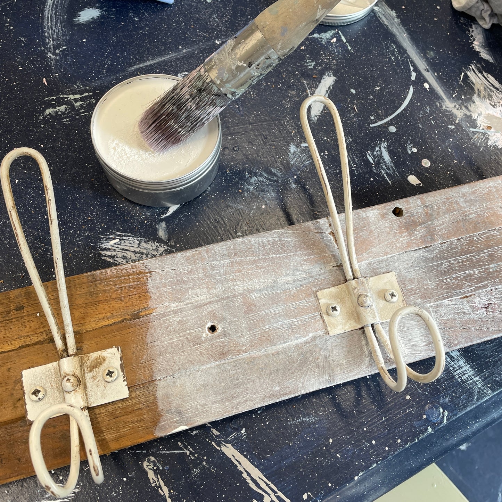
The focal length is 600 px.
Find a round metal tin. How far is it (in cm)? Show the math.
Position in the image: (162, 187)
Edge pixels: (91, 122), (198, 195)
Size in pixels = sqrt((198 - 91)**2 + (195 - 122)**2) = 130 px
Real size ~ 8.2 cm
Depth = focal length * real size / size in pixels = 600 * 8.2 / 130 = 37.8 cm
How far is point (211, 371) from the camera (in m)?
0.337
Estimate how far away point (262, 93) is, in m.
0.449
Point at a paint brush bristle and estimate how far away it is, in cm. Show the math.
Position in the image: (181, 111)
Edge pixels: (144, 140), (215, 84)
Size in pixels = sqrt((215 - 144)**2 + (140 - 84)**2) = 90 px
Real size ~ 5.2 cm
Depth = focal length * real size / size in pixels = 600 * 5.2 / 90 = 34.7 cm
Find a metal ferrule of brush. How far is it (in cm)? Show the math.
Position in the image: (241, 62)
Edge pixels: (216, 84), (265, 38)
Size in pixels = sqrt((265 - 216)**2 + (84 - 38)**2) = 67 px
Real size ~ 3.6 cm
Depth = focal length * real size / size in pixels = 600 * 3.6 / 67 = 32.2 cm
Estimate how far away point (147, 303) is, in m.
0.342
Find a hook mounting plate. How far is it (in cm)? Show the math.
Position in the image: (83, 380)
Edge pixels: (23, 393), (123, 371)
Size in pixels = sqrt((123 - 23)**2 + (393 - 371)**2) = 102 px
Real size ~ 5.6 cm
Depth = focal length * real size / size in pixels = 600 * 5.6 / 102 = 32.9 cm
